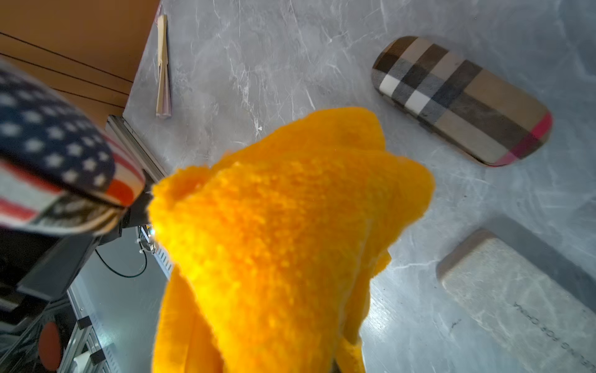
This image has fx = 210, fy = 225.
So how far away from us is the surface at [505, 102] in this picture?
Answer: About 18.1cm
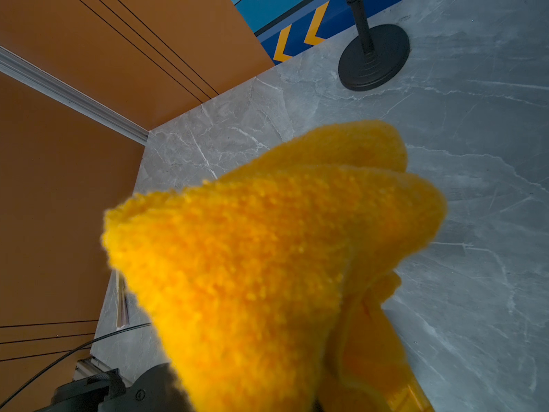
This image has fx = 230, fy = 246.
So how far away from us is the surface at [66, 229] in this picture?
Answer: About 68.8cm
